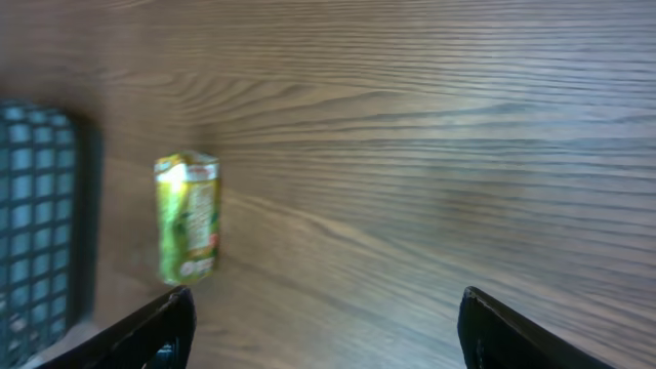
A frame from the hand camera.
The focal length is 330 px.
what length is the green packet at [188, 175]
close to 138 millimeters

Can I get the width of the green packet at [188, 175]?
Somewhere near 59 millimeters.

Say the depth of the green packet at [188, 175].
330 millimeters.

